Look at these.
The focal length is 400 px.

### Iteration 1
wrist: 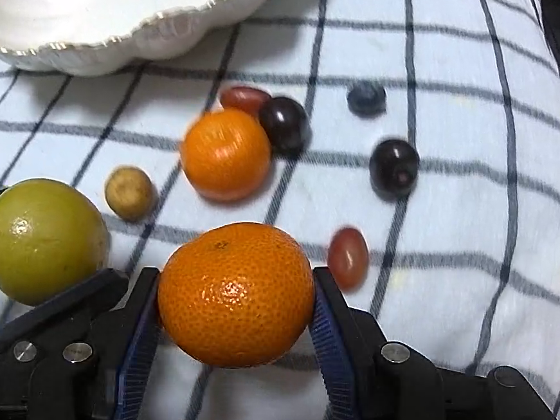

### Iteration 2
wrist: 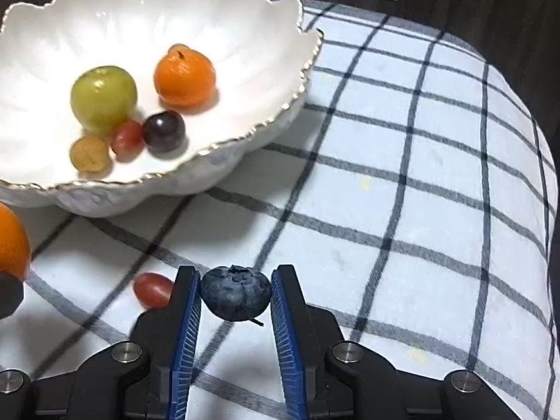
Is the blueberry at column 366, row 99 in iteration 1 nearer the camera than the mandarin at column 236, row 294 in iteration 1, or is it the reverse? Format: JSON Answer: {"result": "mandarin"}
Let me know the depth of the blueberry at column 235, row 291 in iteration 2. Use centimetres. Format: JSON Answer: {"result_cm": 10.9}
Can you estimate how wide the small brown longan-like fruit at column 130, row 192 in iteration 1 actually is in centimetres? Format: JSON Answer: {"result_cm": 2.9}
